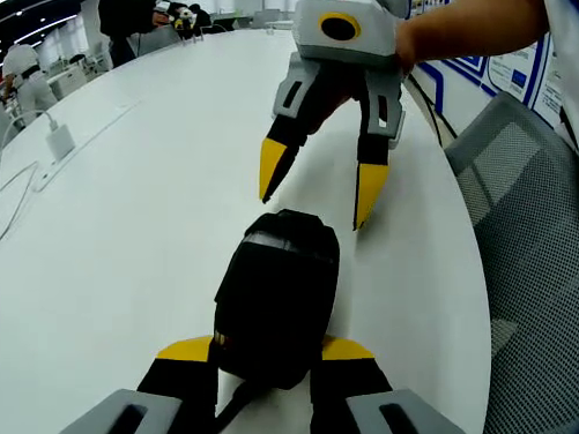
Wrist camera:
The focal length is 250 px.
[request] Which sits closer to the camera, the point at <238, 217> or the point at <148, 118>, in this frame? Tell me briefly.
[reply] The nearer one is the point at <238, 217>.
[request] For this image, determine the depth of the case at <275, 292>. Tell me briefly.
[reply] The depth is 8.1 cm.
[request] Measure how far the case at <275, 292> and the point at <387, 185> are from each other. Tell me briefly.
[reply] Somewhere around 21.5 cm.
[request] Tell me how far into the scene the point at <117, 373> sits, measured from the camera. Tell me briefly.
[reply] It's roughly 11.0 cm from the lens.
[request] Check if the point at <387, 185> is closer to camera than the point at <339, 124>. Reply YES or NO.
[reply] YES
